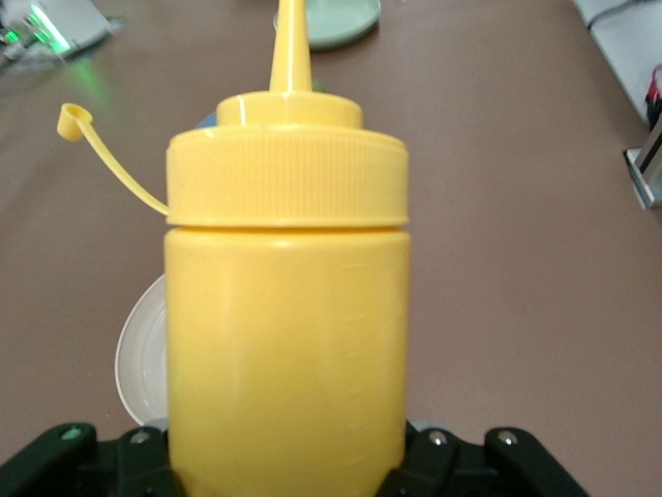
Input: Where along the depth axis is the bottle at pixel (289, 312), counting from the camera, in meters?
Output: 0.078 meters
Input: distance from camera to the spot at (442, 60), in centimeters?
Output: 63.0 centimeters
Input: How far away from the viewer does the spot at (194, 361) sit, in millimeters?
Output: 84 millimeters
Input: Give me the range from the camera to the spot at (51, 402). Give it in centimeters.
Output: 37.9 centimeters
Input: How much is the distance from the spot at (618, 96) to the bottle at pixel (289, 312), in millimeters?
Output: 619 millimeters
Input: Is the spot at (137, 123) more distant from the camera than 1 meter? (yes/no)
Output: no
